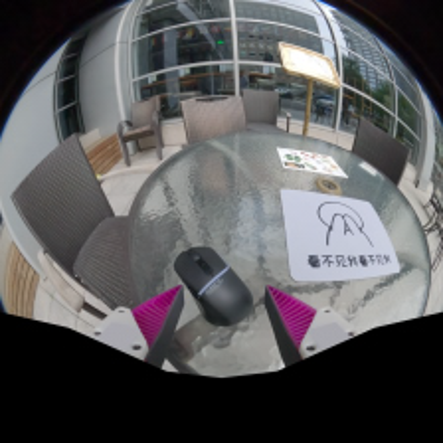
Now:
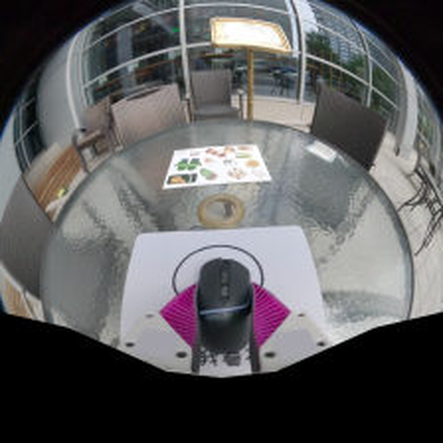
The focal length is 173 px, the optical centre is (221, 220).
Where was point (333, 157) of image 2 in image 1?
[375, 173]
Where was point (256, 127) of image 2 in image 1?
[321, 145]
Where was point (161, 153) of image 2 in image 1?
[265, 146]
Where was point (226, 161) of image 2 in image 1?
[317, 161]
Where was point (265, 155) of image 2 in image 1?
[338, 163]
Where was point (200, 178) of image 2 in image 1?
[307, 167]
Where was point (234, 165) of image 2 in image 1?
[323, 164]
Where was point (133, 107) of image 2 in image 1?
[203, 108]
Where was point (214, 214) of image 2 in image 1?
[326, 187]
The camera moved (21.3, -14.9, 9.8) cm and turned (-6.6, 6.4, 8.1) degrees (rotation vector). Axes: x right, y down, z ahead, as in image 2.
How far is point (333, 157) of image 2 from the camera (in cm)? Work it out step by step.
Match in image 1: (375, 173)
Lens distortion: too large to triangulate
Estimated depth ≈ 40.0 cm
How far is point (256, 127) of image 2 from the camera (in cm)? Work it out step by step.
Match in image 1: (321, 145)
Lens distortion: too large to triangulate
Estimated depth ≈ 51.0 cm
